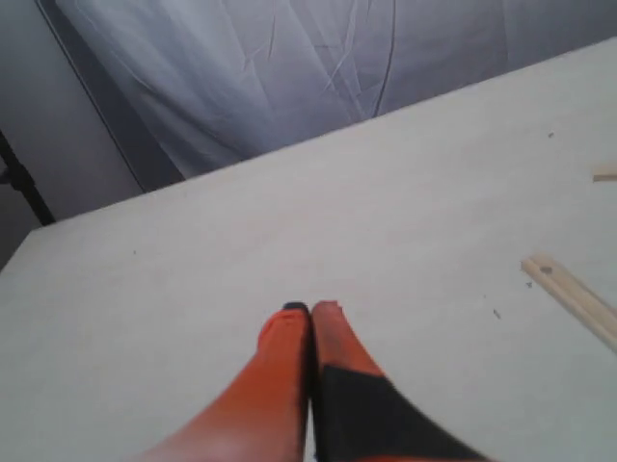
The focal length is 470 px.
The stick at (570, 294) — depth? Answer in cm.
Roughly 33.1 cm
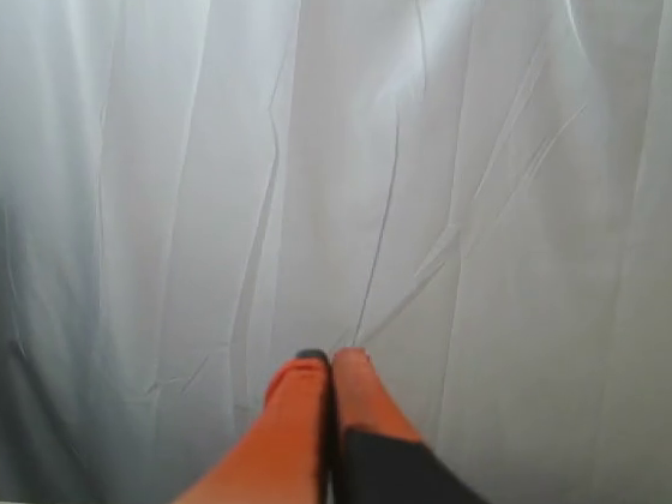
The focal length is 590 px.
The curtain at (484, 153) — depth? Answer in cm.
Roughly 69.8 cm
